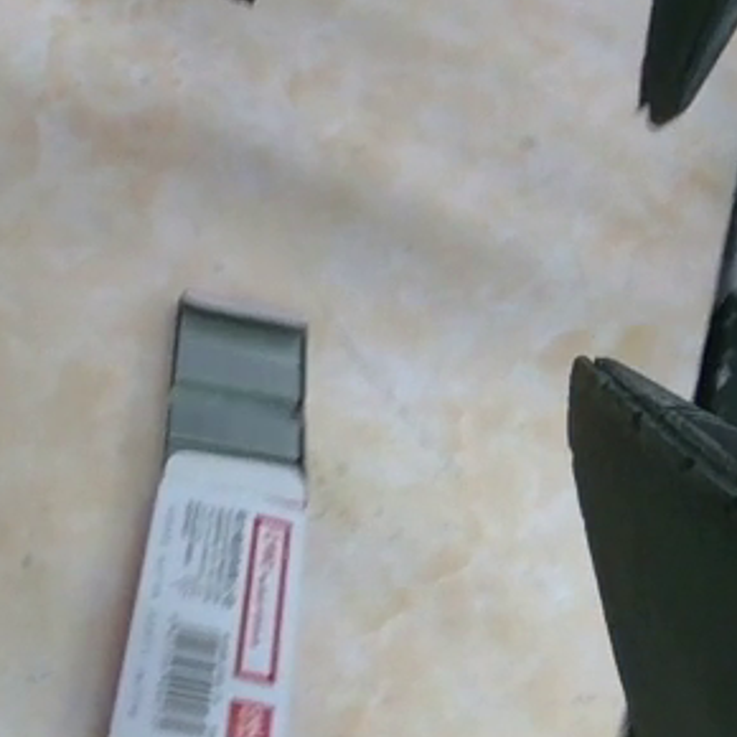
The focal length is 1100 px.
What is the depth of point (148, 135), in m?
0.389
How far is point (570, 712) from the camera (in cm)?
27.6
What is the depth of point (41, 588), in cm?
26.4
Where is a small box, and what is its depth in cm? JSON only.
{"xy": [209, 649], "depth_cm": 25.1}
